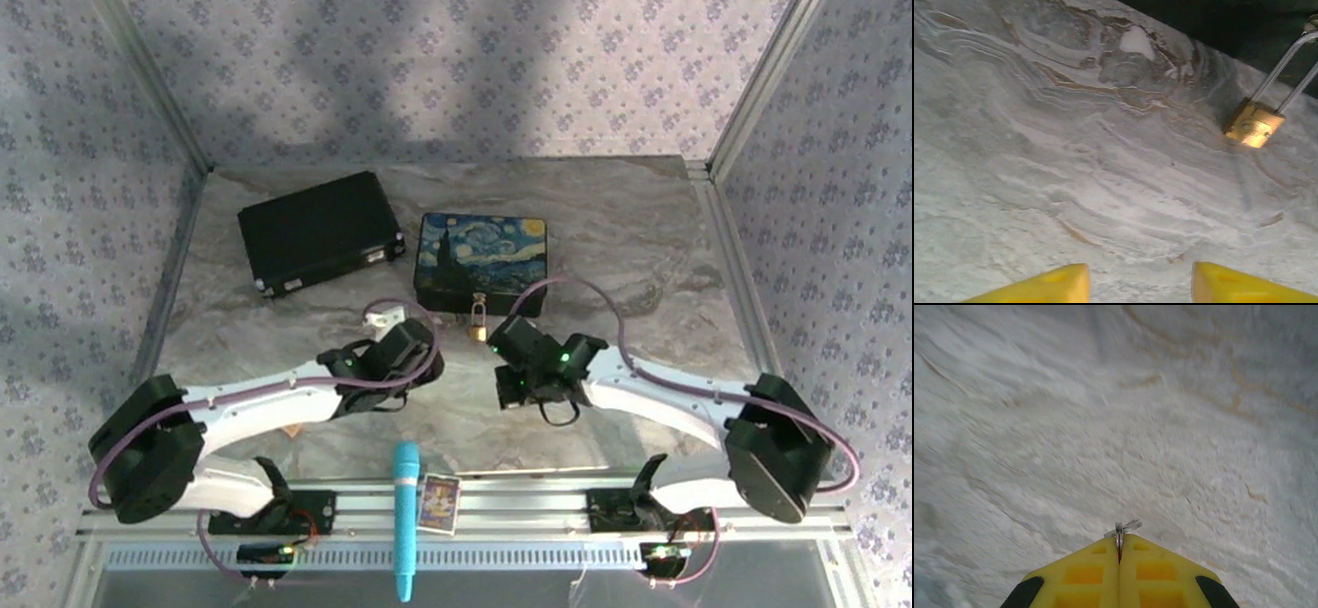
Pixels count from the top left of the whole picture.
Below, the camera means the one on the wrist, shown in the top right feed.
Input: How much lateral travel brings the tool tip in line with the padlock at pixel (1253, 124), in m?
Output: 0.070 m right, more or less.
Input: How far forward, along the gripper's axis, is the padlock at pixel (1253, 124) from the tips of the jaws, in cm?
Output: Roughly 10.7 cm.
